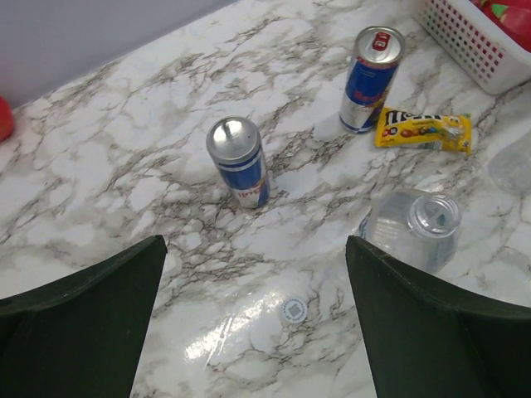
What's the sideways correction so the jaws line up with the white fruit basket at (491, 57)? Answer in a sentence.
With respect to the gripper tips, the lateral displacement of the white fruit basket at (491, 57) is 11.2 inches to the right.
How much distance separates the camera from the bottle at (411, 224)? Answer in a sentence.
The camera's distance to the bottle at (411, 224) comes out to 8.5 inches.
Suppose you drive the end effector forward by 5 inches. Would you still come up short of the marble at (108, 167)?
yes
Is 10 inches more than the distance from the fingertips to the yellow snack packet at (399, 128)?
no
